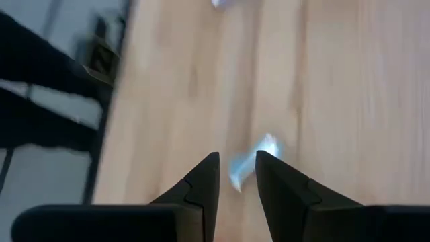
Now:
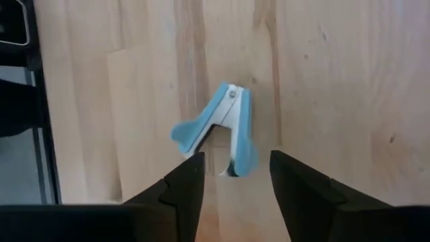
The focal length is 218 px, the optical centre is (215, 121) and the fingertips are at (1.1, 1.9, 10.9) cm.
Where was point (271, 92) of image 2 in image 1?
[294, 150]
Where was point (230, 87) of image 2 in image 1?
[267, 135]
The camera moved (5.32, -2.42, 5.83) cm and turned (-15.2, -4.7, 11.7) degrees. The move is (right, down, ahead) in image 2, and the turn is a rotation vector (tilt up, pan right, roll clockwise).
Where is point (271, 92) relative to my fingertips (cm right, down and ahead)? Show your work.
In image 1: (294, 150)
Lens distortion: small
With the camera's turn undone = (294, 150) rotated by (15.2, 4.7, -11.7) degrees = (314, 73)
Shift in x = 314 - 271 = 43 px
Pixels from centre = 314 - 215 = 99 px
Depth = (focal length · move right - pixels from centre · move ahead) / shift = (218 · 5.32 - 99 · 5.83) / 43 = (1159.76 - 577.17) / 43 = 582.59 / 43 = 13.5 cm
Right of the camera = (x - centre x) · depth / focal length = (271 - 215) · 13.5 / 218 = 3.5 cm
Down from the camera = (y - centre y) · depth / focal length = (92 - 121) · 13.5 / 218 = -1.8 cm
From the fingertips = (right, down, depth) - fingertips = (3.5, -1.8, 13.5) - (1.1, 1.9, 10.9) = (2.4, -3.7, 2.6) cm
Would the fingertips close on that exact spot? no
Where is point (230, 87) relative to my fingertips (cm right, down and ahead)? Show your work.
In image 1: (267, 135)
Lens distortion: small
With the camera's turn undone = (267, 135) rotated by (15.2, 4.7, -11.7) degrees = (284, 63)
Shift in x = 284 - 230 = 54 px
Pixels from centre = 284 - 215 = 69 px
Depth = (focal length · move right - pixels from centre · move ahead) / shift = (218 · 5.32 - 69 · 5.83) / 54 = (1159.76 - 402.27) / 54 = 757.49 / 54 = 14.0 cm
Right of the camera = (x - centre x) · depth / focal length = (230 - 215) · 14.0 / 218 = 1.0 cm
Down from the camera = (y - centre y) · depth / focal length = (87 - 121) · 14.0 / 218 = -2.2 cm
From the fingertips = (right, down, depth) - fingertips = (1.0, -2.2, 14.0) - (1.1, 1.9, 10.9) = (-0.1, -4.1, 3.1) cm
Would the fingertips close on that exact spot? no
